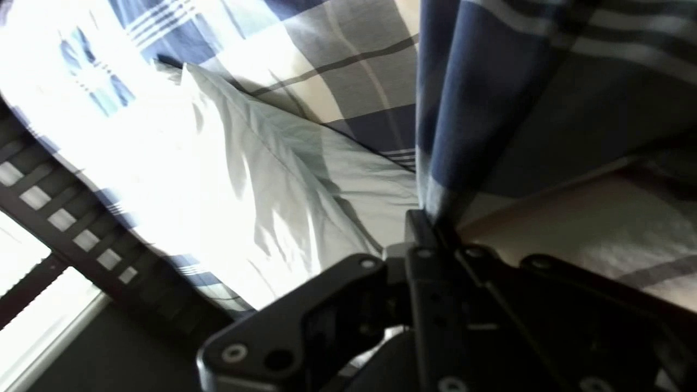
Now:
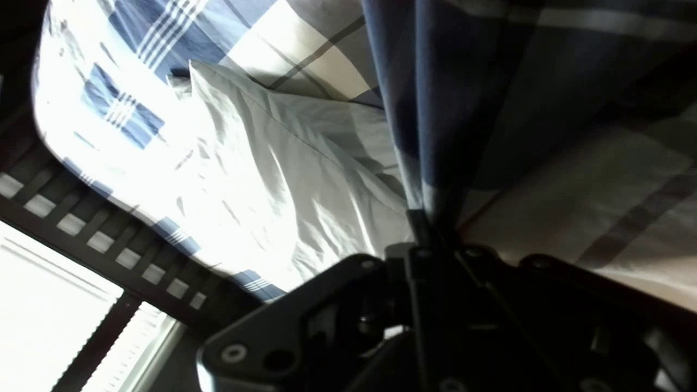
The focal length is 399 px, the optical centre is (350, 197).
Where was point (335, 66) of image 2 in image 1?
[316, 91]
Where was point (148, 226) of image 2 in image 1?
[91, 191]
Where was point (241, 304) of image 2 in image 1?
[173, 286]
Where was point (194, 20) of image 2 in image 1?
[191, 18]
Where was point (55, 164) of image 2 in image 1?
[4, 109]
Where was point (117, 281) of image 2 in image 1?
[46, 241]
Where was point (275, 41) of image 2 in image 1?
[265, 56]
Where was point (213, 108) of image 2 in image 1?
[197, 108]
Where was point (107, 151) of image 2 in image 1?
[66, 110]
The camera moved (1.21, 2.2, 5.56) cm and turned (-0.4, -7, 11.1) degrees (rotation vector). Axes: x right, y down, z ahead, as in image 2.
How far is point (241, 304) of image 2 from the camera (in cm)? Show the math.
Same point in image 1: (173, 286)
Lens distortion: small
Without the rotation = (173, 286) rotated by (0.4, 7, -11.1) degrees = (247, 306)
Parallax in x = 247 - 241 = 6 px, too small to triangulate
Depth by eye ≈ 170.5 cm
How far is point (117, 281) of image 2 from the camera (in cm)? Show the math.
Same point in image 1: (46, 241)
Lens distortion: small
Without the rotation = (46, 241) rotated by (0.4, 7, -11.1) degrees = (129, 284)
Parallax in x = 129 - 117 = 12 px
Pixels from centre = 129 - 350 = -221 px
Depth = (focal length × move right - pixels from centre × move ahead) / parallax = (399 × 1.21 - (-221) × 5.56) / 12 = (482.79 - (-1228.76)) / 12 = 1711.55 / 12 = 142.6 cm
